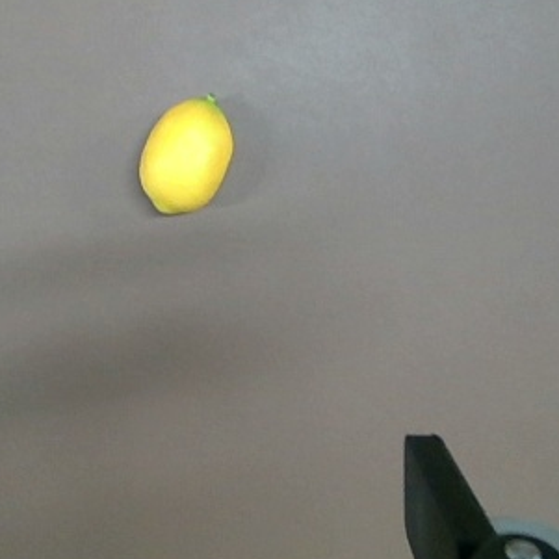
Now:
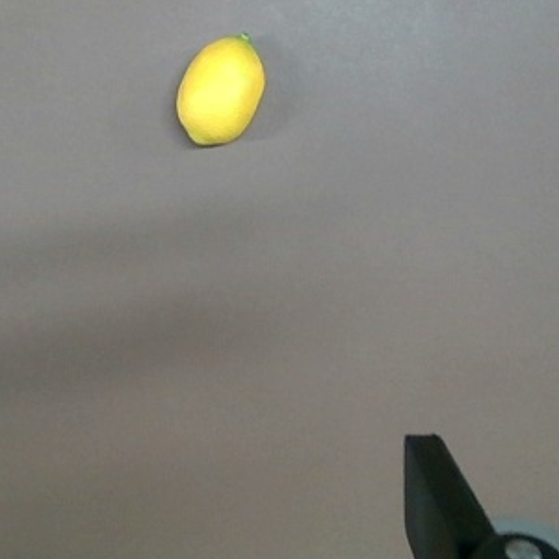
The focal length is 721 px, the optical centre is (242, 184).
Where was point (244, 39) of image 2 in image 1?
[210, 101]
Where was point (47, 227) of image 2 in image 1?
[4, 303]
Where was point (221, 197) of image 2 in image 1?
[191, 267]
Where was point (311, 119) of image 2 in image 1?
[284, 182]
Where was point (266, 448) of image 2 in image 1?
[246, 534]
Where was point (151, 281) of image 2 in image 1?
[117, 358]
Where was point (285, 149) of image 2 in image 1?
[257, 214]
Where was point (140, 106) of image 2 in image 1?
[101, 172]
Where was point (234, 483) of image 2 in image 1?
out of view
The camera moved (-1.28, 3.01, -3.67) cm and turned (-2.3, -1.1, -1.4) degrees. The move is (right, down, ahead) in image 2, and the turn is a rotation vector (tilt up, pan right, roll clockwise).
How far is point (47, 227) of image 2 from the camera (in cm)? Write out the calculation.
Match in image 1: (4, 303)
Lens distortion: small
Corrected for the turn = (4, 303) rotated by (2.3, 1.1, 1.4) degrees = (18, 267)
Shift in y = 267 - 227 = 40 px
Pixels from centre = 267 - 184 = 83 px
Depth = (focal length · move down - pixels from centre · move ahead) / shift = (721 · 3.01 - 83 · (-3.67)) / 40 = (2170.21 - (-304.61)) / 40 = 2474.82 / 40 = 61.9 cm
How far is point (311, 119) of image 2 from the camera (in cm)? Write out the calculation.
Match in image 1: (284, 182)
Lens distortion: small
Corrected for the turn = (284, 182) rotated by (2.3, 1.1, 1.4) degrees = (298, 154)
Shift in y = 154 - 119 = 35 px
Pixels from centre = 154 - 184 = -30 px
Depth = (focal length · move down - pixels from centre · move ahead) / shift = (721 · 3.01 - (-30) · (-3.67)) / 35 = (2170.21 - 110.1) / 35 = 2060.11 / 35 = 58.9 cm
